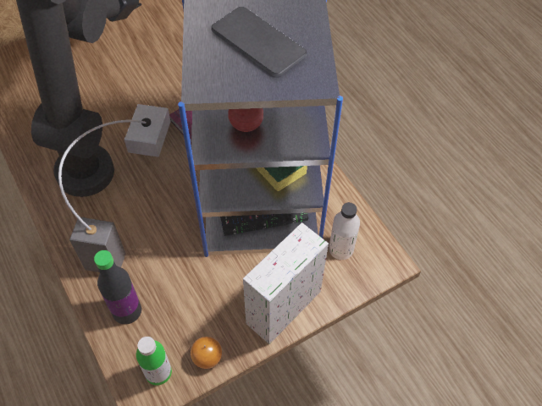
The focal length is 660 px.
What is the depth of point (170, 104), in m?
1.634
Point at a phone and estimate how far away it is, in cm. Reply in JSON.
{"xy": [259, 41], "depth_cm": 105.5}
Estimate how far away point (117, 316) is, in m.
1.292
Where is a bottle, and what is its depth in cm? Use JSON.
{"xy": [153, 361], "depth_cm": 116.2}
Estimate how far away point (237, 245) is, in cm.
140.2
